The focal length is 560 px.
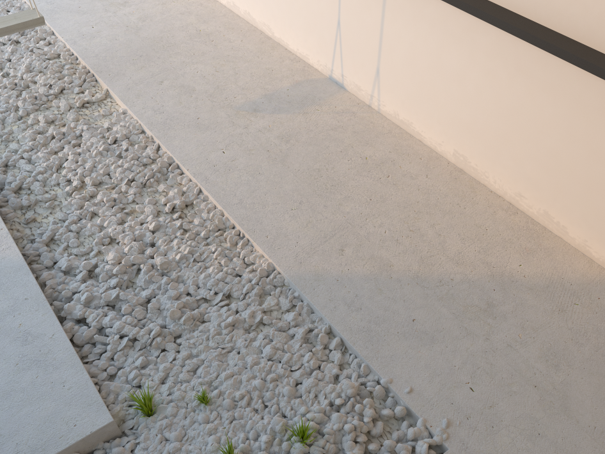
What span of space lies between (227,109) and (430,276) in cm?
155

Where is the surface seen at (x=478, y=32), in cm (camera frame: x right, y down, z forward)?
(72, -79, 238)

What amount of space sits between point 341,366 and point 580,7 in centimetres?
148

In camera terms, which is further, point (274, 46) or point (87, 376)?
point (274, 46)

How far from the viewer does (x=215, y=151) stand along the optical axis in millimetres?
2912

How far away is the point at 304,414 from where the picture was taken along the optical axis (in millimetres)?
1858

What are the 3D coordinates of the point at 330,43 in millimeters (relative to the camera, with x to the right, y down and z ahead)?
(159, -1014, 3250)

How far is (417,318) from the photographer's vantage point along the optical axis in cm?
213

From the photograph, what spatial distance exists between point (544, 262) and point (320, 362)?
1.04 m

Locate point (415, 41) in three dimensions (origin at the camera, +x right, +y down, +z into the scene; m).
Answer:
(0.52, -0.85, 2.70)

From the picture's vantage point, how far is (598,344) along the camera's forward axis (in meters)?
2.03

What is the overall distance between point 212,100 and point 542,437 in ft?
7.87

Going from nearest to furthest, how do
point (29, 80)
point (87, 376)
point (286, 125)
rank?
point (87, 376) → point (286, 125) → point (29, 80)

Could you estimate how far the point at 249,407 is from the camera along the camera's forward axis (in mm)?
1907

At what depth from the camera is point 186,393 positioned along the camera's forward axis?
194 centimetres

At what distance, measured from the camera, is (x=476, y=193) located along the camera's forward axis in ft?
8.70

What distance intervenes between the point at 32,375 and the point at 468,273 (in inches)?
66.3

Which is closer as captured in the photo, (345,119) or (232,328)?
(232,328)

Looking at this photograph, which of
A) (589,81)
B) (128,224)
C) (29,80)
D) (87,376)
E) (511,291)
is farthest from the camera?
(29,80)

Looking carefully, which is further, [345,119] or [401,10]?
[345,119]

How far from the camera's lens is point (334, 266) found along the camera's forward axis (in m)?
2.34

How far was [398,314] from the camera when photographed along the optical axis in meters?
2.15

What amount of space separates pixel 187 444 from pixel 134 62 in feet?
8.27
